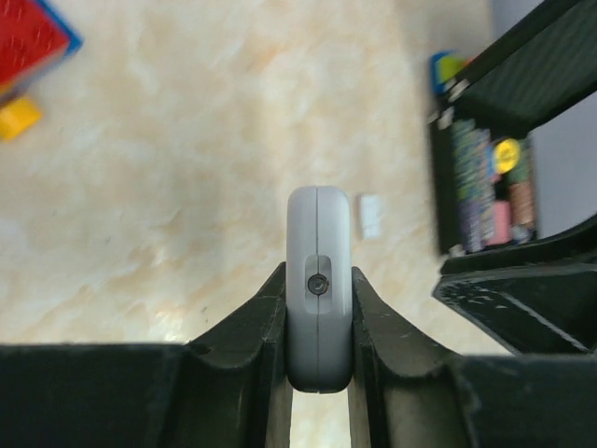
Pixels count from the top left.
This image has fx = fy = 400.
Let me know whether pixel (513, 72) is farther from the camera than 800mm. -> No
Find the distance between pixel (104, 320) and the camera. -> Depth: 265mm.
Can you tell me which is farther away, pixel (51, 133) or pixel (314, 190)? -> Pixel (51, 133) is deeper.
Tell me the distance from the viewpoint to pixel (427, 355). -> About 72mm.
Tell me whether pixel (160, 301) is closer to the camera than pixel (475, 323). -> No
